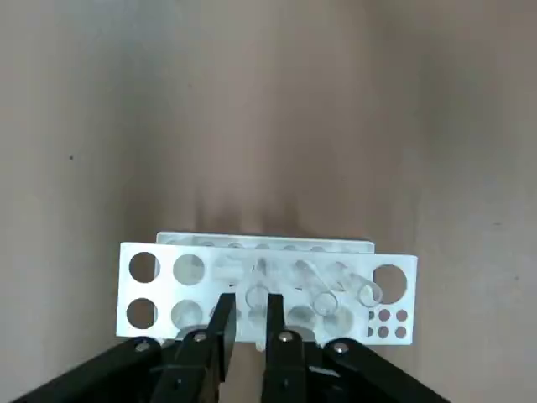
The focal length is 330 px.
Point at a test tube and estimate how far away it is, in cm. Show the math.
Location: (323, 301)
Endpoints: (293, 265), (332, 313)
Apparent size = sqrt((332 - 293)**2 + (313 - 265)**2) = 62 px
Actual size ~ 4.7 cm
Distance from the camera = focal length * actual size / apparent size = 330 * 4.7 / 62 = 25.0 cm
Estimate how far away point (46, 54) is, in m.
0.322
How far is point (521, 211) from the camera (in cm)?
34.3
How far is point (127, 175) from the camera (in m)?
0.326
